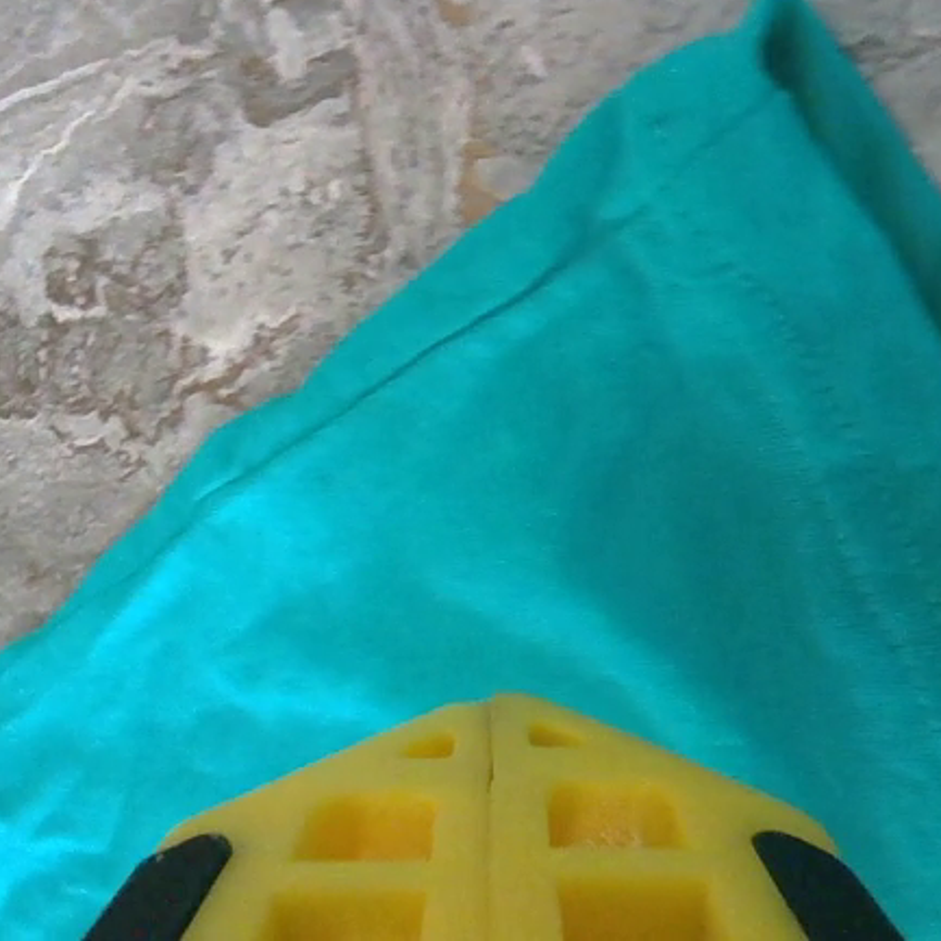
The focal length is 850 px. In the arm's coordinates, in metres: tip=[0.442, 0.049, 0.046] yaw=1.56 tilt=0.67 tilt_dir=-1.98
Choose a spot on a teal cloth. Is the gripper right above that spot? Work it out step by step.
Teal cloth: at (707, 457)
Going straight down, the gripper lands at: (603, 651)
Error right in the image ≈ 0.013 m
Error up in the image ≈ 0.029 m
Image right, in the arm's axes = (cos(yaw), sin(yaw)) = (cos(1.56), sin(1.56)) = (0.011, 1.000)
Image up, in the arm's axes = (-sin(yaw), cos(yaw)) = (-1.000, 0.011)
Move = error right × image right + error up × image up = 0.013 × (0.011, 1.000) + 0.029 × (-1.000, 0.011) = (-0.029, 0.013) m
Target = tip + move = (0.442, 0.049) + (-0.029, 0.013) = (0.413, 0.062) m
Length of the move = √((-0.029)² + 0.013²) = 0.032 m
Lined up (within 0.02 m)? 0.032 ≥ 0.02, so no
